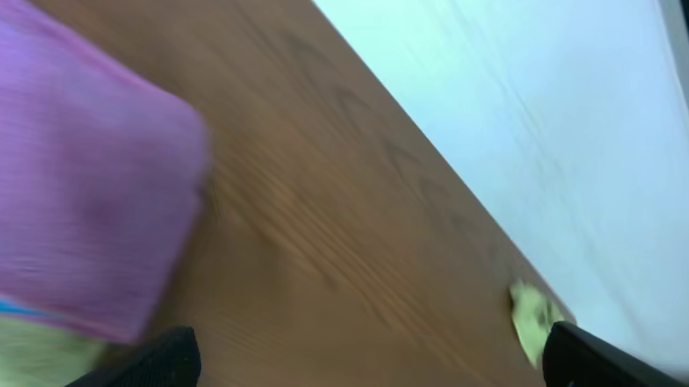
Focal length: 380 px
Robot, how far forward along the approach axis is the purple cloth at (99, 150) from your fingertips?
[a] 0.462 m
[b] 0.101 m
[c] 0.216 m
[b]

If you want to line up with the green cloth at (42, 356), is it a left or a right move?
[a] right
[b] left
[b]

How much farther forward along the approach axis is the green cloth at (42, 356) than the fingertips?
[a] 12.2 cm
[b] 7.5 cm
[b]

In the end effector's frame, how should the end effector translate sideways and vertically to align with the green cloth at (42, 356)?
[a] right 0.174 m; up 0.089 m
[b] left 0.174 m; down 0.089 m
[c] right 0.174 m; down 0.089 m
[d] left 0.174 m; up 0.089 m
[b]

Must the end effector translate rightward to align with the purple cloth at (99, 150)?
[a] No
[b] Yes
[a]

